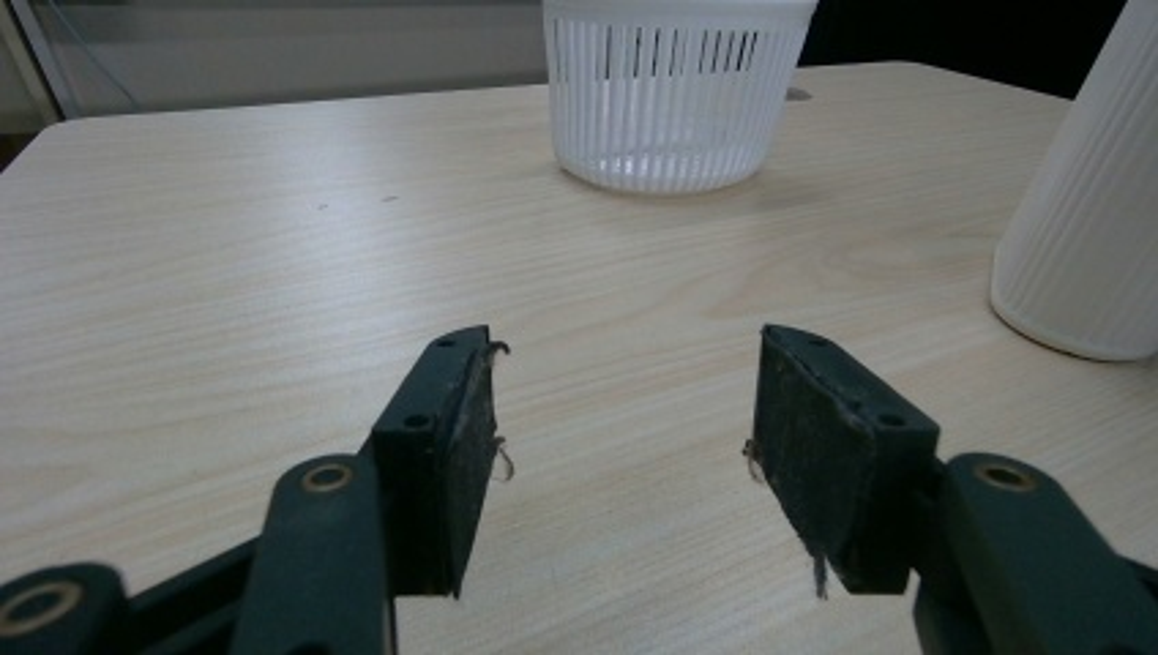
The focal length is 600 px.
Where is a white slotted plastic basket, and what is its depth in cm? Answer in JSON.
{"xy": [670, 69], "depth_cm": 27.4}
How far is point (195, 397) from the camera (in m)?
0.183
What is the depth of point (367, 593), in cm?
4.8
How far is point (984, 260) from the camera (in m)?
0.281
